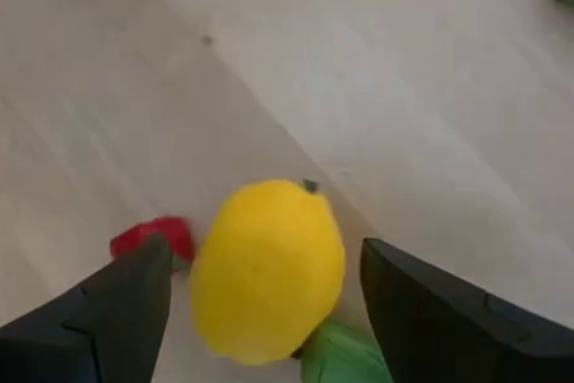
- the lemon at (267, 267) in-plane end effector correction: Left by 0.0cm; down by 1.4cm
